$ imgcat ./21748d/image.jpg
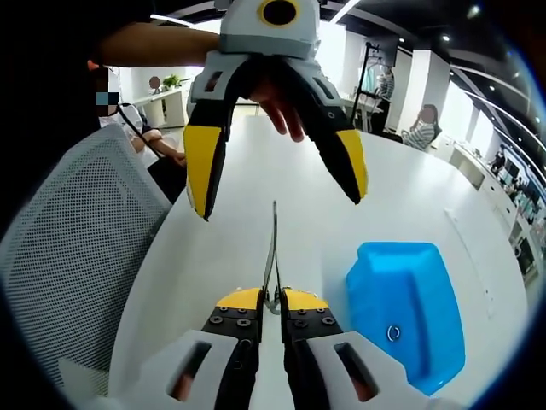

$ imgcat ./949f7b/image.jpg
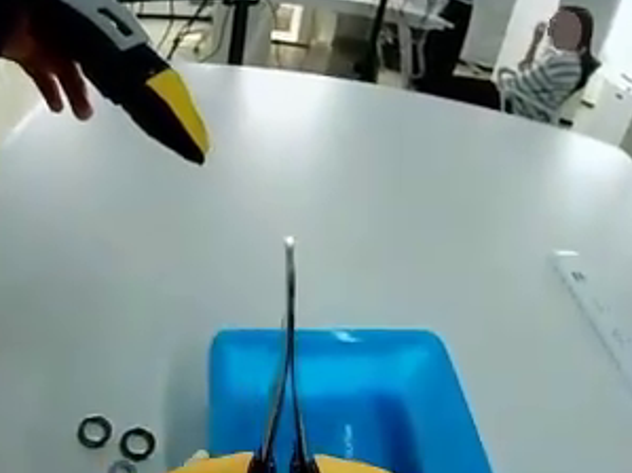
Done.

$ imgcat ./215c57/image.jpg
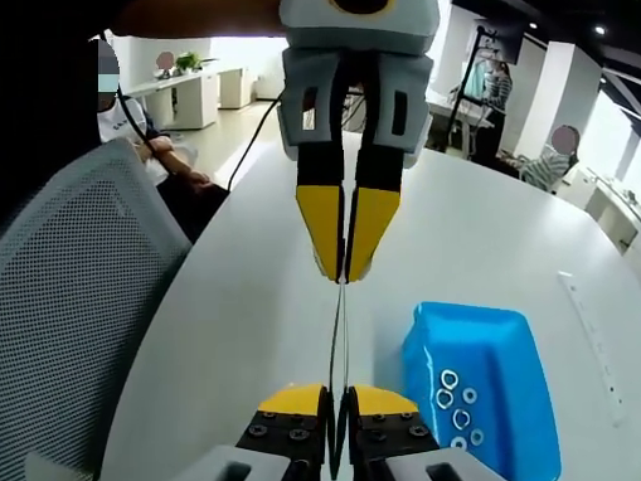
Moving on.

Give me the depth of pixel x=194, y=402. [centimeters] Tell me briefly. Measured from the camera, pixel x=194, y=402 is 16.2 cm away.
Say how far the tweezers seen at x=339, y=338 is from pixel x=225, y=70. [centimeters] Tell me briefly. The 3D distance between the tweezers seen at x=339, y=338 and pixel x=225, y=70 comes to 396.9 cm.
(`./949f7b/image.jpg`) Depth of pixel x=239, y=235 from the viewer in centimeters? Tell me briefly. From the lens, pixel x=239, y=235 is about 35.0 cm away.
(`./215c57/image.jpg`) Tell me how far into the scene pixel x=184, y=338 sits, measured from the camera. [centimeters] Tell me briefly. The camera is separated from pixel x=184, y=338 by 20.4 cm.
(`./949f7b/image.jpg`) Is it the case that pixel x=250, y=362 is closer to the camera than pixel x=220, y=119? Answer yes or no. yes
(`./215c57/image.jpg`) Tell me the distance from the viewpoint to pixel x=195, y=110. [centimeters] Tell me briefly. The range from the camera to pixel x=195, y=110 is 279.0 cm.
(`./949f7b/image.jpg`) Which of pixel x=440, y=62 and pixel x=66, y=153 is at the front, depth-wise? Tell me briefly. Between pixel x=440, y=62 and pixel x=66, y=153, the lens is nearest to pixel x=66, y=153.
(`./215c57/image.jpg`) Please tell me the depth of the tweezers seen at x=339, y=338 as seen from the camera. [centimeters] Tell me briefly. The distance between the lens and the tweezers seen at x=339, y=338 is 22.4 cm.
